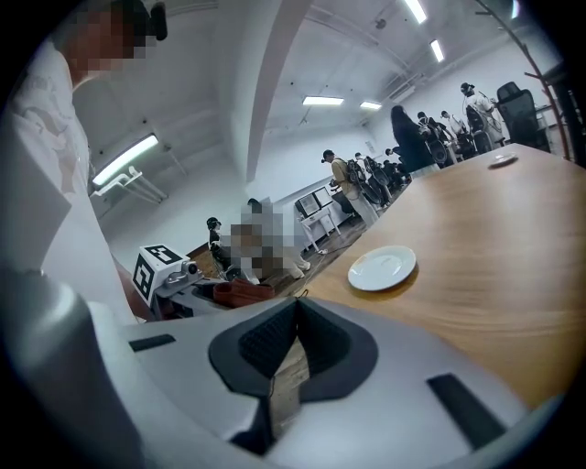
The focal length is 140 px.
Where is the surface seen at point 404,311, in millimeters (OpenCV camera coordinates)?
(147, 109, 145)

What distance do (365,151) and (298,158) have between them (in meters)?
2.526

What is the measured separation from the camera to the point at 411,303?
0.147 meters

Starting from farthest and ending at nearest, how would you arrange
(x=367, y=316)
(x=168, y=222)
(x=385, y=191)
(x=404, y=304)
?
(x=385, y=191) > (x=168, y=222) > (x=404, y=304) > (x=367, y=316)

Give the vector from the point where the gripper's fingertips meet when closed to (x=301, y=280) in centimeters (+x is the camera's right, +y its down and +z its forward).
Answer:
(8.9, 70.7, 197.6)

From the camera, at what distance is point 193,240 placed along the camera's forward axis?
219.1cm

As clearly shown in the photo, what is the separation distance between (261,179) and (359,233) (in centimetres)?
221.6

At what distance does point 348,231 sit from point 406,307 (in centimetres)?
292.0

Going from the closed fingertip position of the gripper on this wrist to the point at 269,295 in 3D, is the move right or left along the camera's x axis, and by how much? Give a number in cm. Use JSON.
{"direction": "left", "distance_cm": 2.8}

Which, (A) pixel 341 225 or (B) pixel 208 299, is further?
(A) pixel 341 225

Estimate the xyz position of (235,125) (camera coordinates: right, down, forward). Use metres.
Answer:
(-0.737, -1.300, 1.354)

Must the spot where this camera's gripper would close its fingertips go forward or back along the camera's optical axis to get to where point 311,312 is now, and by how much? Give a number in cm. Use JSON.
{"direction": "back", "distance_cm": 2.1}

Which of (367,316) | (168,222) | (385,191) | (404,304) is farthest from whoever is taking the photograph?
(385,191)

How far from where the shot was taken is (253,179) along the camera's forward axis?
2425 mm

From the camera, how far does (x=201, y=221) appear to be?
2256mm

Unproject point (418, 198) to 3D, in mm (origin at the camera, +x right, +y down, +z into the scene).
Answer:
(520, -143, 465)

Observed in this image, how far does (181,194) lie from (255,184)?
1.467 meters

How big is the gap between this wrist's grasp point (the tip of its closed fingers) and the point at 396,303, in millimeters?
174

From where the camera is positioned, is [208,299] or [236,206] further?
[236,206]

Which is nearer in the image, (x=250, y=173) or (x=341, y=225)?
(x=250, y=173)

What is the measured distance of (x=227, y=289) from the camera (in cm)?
16.3

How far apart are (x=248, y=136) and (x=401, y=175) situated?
4.403 meters

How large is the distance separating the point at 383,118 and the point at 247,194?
491.8cm

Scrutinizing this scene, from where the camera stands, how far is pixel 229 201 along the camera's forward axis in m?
2.434

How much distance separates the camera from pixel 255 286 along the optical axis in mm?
169

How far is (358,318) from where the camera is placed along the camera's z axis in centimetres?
7.1

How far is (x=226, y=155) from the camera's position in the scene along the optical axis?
7.893ft
